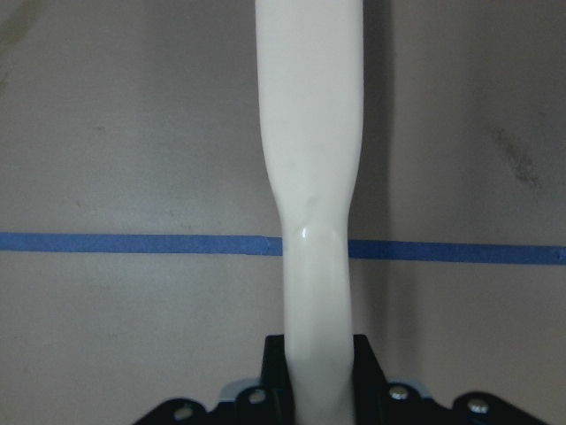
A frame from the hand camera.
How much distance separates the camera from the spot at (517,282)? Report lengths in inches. 8.2 in
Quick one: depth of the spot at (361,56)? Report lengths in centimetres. 14.3 cm
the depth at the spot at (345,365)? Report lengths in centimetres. 13.4 cm
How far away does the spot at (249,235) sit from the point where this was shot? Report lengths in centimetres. 20.8 cm
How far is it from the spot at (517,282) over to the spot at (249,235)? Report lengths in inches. 5.5 in
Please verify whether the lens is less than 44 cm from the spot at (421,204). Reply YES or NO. YES
